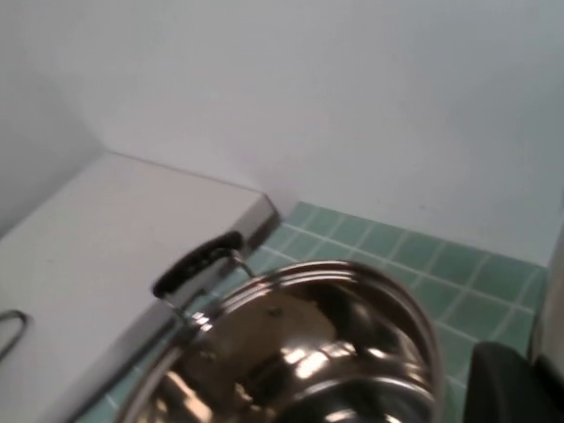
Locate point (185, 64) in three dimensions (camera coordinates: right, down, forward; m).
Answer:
(-0.112, -0.172, 0.702)

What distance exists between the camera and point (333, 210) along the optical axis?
2.401 feet

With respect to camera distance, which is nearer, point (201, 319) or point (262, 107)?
point (201, 319)

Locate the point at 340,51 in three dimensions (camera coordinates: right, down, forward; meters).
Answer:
(0.048, -0.132, 0.494)

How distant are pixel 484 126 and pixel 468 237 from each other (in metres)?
0.15

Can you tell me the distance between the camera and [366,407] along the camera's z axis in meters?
0.46

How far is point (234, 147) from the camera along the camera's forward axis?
0.77 m

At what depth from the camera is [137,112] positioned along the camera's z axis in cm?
91.2

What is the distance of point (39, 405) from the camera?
68.9cm

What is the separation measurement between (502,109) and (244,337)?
254mm

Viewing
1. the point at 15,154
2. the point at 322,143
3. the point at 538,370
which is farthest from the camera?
the point at 15,154

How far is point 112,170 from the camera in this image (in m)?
1.14

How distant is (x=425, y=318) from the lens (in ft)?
1.26

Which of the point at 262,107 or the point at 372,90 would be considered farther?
the point at 262,107

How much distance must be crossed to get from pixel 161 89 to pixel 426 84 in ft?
1.46

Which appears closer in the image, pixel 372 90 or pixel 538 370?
pixel 538 370

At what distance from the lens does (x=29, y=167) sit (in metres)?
1.19

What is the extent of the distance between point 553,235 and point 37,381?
603mm

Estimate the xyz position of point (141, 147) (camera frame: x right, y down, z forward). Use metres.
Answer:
(-0.237, -0.108, 1.012)

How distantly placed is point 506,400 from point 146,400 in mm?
375

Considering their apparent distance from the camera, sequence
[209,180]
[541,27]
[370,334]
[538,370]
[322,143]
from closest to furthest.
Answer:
[538,370] < [541,27] < [370,334] < [322,143] < [209,180]

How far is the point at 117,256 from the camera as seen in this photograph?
87.6 cm

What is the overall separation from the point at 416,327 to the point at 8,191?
101.8 centimetres
